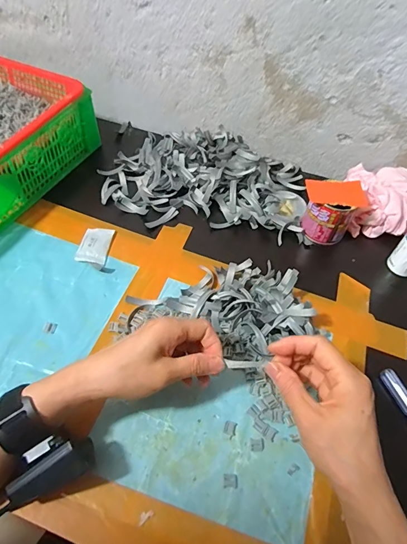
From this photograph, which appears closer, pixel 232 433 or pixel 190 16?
pixel 232 433

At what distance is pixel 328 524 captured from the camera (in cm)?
32.7

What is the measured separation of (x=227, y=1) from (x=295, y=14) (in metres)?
0.097

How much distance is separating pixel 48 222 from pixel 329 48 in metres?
0.470

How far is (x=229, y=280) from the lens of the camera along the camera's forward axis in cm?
46.1

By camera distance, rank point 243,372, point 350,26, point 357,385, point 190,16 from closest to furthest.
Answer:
point 357,385 < point 243,372 < point 350,26 < point 190,16

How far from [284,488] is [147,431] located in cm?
14.3

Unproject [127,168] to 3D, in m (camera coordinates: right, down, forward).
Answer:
(-0.130, -0.176, 0.607)

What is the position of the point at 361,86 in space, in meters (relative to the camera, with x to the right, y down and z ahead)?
(0.229, -0.269, 0.517)

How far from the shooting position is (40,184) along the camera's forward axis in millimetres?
557

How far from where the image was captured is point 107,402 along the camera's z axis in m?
0.373

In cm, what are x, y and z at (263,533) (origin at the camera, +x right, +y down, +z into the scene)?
(5.3, 23.2, 31.7)

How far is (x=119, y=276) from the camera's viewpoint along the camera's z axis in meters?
0.472

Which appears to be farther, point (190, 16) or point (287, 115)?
point (287, 115)

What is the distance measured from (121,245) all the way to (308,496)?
1.213 feet

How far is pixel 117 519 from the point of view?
31.5 centimetres

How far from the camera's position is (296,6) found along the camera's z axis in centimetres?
47.4

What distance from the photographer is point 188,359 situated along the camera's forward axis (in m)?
0.328

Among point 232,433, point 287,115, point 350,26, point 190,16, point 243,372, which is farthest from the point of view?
point 287,115

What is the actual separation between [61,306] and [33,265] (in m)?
0.080

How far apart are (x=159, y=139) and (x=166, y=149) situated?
0.141ft

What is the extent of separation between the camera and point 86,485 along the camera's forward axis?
1.077 feet
